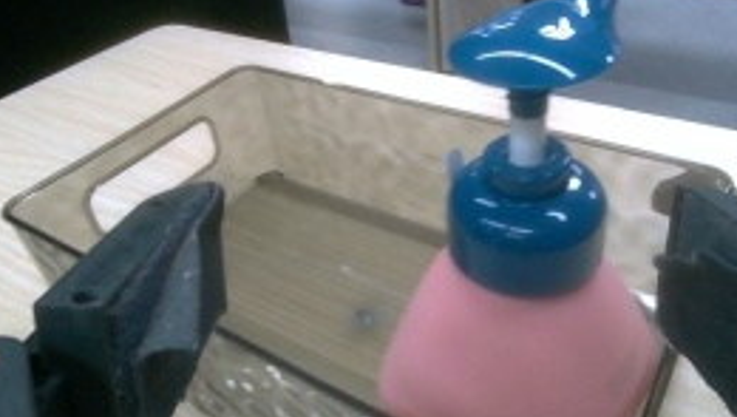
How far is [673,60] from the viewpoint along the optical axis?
6.211 feet

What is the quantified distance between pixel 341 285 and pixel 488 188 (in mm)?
186

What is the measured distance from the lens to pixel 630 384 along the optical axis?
15.8 centimetres

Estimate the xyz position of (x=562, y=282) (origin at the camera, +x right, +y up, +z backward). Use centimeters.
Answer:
(4.5, -1.7, -14.2)

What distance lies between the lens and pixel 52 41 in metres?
1.098

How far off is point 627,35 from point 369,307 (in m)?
2.077

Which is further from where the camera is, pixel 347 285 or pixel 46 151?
pixel 46 151

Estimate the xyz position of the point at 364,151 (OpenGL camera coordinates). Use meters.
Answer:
(-0.002, 0.032, -0.347)

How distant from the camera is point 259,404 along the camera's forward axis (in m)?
0.216

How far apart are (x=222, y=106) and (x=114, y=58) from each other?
29.9cm

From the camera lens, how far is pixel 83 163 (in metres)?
0.292

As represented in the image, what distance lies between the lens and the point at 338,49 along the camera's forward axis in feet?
7.183

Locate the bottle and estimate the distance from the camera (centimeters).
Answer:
[522,358], 14.7 centimeters

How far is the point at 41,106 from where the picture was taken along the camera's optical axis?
1.710 feet

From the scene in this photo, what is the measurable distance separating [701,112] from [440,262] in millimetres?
1760

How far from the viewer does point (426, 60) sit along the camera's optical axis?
6.733 ft

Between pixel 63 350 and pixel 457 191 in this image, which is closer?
pixel 63 350

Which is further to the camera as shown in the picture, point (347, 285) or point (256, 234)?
point (256, 234)
